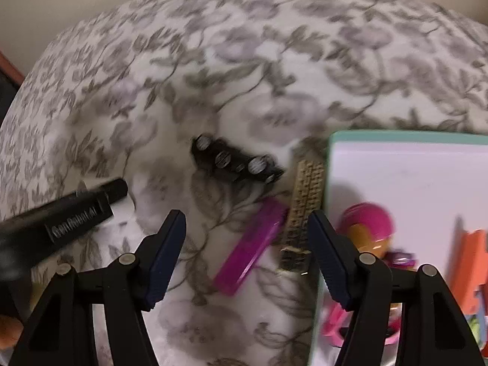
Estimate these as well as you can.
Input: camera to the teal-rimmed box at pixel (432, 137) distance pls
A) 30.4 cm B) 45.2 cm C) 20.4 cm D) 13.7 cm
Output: D) 13.7 cm
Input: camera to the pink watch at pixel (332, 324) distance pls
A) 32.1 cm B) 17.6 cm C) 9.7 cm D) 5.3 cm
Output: C) 9.7 cm
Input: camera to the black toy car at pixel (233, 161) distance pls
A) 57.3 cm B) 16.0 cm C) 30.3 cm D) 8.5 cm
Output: B) 16.0 cm
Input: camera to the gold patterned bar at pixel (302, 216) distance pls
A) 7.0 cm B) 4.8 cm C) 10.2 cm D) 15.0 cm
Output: D) 15.0 cm
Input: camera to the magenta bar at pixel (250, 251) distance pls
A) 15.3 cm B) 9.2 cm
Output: A) 15.3 cm
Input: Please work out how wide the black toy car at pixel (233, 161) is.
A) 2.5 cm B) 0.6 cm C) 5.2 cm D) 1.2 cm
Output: A) 2.5 cm
